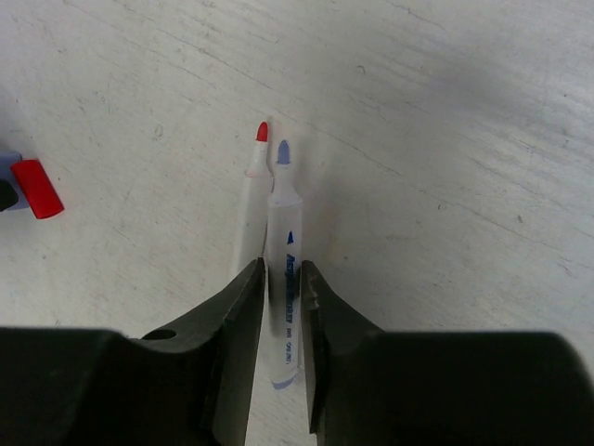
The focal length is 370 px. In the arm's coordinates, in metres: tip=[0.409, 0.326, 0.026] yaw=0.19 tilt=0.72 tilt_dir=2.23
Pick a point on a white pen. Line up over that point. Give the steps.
White pen: pixel (251, 229)
Where the gripper would land: (281, 268)
Offset right in the picture ≈ -0.012 m
Offset up in the picture ≈ 0.016 m
Picture right, in the arm's axes = (cos(yaw), sin(yaw)) = (cos(0.19), sin(0.19)) = (0.982, 0.189)
Picture up, in the arm's axes = (-sin(yaw), cos(yaw)) = (-0.189, 0.982)
Move = offset right × picture right + offset up × picture up = -0.012 × (0.982, 0.189) + 0.016 × (-0.189, 0.982) = (-0.015, 0.013) m
Goal = tip + move = (0.409, 0.326) + (-0.015, 0.013) = (0.394, 0.339) m
Length of the move = √((-0.015)² + 0.013²) = 0.01985 m
Already lined up (within 0.02 m)? 0.01985 < 0.02, so yes
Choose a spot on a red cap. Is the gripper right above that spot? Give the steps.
Red cap: pixel (30, 174)
Where the gripper would land: (281, 268)
Offset right in the picture ≈ -0.142 m
Offset up in the picture ≈ 0.031 m
Picture right, in the arm's axes = (cos(yaw), sin(yaw)) = (cos(0.19), sin(0.19)) = (0.982, 0.189)
Picture up, in the arm's axes = (-sin(yaw), cos(yaw)) = (-0.189, 0.982)
Move = offset right × picture right + offset up × picture up = -0.142 × (0.982, 0.189) + 0.031 × (-0.189, 0.982) = (-0.145, 0.004) m
Goal = tip + move = (0.409, 0.326) + (-0.145, 0.004) = (0.264, 0.330) m
Length of the move = √((-0.145)² + 0.004²) = 0.145 m
Lined up (within 0.02 m)? 0.145 ≥ 0.02, so no
